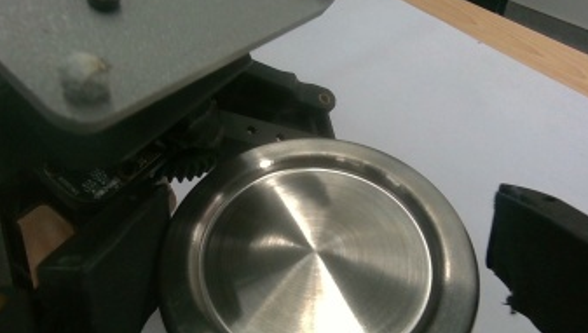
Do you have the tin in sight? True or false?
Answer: true
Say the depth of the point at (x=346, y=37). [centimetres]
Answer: About 43 centimetres from the camera.
